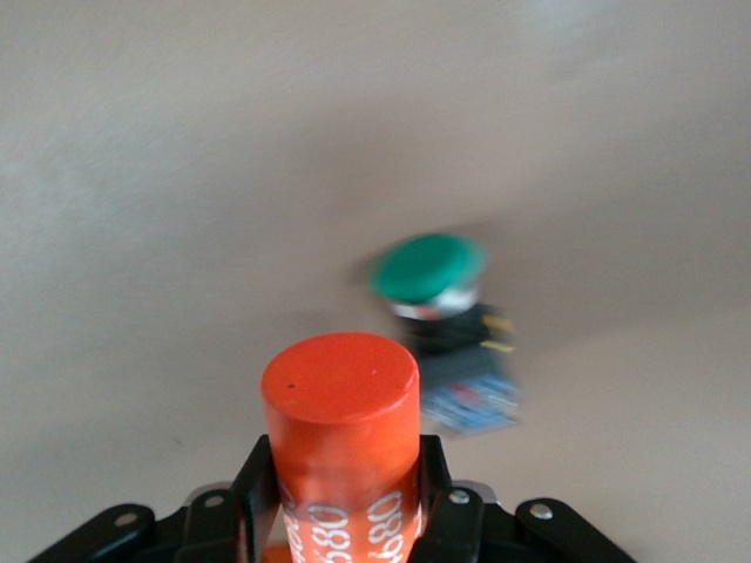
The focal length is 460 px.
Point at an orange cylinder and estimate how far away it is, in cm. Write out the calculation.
Location: (340, 392)
Endpoints: (271, 448), (418, 448)
Size in the image = 418 − 271 = 147 px
Actual size ≈ 4.1 cm
Distance = focal length × actual size / size in the image = 460 × 4.1 / 147 = 12.8 cm
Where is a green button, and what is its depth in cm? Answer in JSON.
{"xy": [428, 264], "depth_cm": 16.6}
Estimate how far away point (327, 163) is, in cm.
17.2
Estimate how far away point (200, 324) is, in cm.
20.5
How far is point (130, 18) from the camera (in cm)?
15.2
